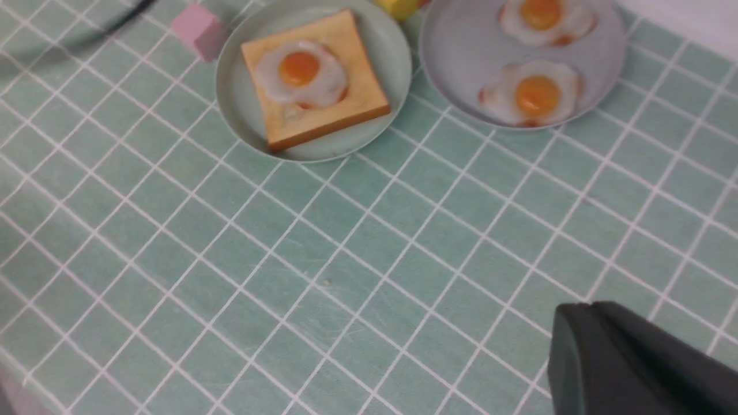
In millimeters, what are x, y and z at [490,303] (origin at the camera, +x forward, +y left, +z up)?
(432, -91, -71)

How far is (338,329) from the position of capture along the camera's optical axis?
435 mm

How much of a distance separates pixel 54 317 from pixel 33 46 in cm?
30.9

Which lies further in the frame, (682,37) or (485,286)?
(682,37)

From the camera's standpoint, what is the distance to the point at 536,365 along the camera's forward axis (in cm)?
41.2

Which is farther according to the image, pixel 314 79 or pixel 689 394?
pixel 314 79

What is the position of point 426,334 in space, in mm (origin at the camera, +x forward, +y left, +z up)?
(428, -38, -96)

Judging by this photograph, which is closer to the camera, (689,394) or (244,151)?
(689,394)

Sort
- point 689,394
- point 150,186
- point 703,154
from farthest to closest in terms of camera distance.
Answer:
1. point 150,186
2. point 703,154
3. point 689,394

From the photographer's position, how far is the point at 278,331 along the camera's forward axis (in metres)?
0.439

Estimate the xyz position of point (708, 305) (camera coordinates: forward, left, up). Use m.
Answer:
(0.415, -0.259, -0.070)

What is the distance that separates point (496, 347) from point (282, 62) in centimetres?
32.4

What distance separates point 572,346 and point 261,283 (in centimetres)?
38.8

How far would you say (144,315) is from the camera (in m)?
0.455

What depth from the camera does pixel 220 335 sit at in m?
0.442

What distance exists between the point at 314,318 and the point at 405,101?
0.222 metres

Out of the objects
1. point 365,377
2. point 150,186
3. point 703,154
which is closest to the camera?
point 365,377

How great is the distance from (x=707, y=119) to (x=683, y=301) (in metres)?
0.170

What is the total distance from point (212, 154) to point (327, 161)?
0.371 ft

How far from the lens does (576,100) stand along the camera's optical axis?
0.477 metres

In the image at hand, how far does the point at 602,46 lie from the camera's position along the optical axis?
49.4cm

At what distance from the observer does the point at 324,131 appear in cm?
48.6

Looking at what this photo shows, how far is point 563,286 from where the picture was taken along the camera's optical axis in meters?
0.431
